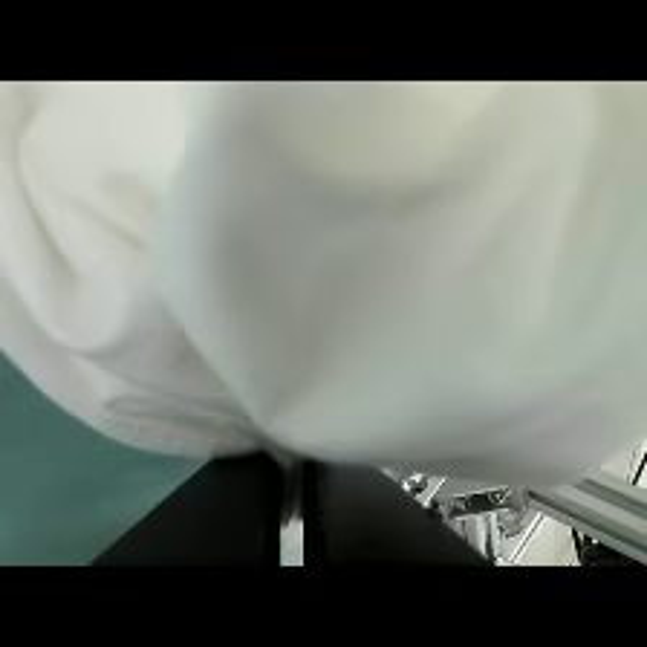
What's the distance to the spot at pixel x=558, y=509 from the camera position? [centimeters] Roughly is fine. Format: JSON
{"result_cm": 34}
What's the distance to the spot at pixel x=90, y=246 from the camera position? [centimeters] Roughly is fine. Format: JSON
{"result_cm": 15}
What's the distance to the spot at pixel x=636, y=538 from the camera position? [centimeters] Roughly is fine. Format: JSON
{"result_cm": 32}
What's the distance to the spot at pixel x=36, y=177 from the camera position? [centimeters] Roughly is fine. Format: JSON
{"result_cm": 14}
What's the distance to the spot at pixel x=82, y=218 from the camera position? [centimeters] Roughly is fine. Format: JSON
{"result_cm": 15}
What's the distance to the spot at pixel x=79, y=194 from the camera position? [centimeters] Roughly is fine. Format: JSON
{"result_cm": 15}
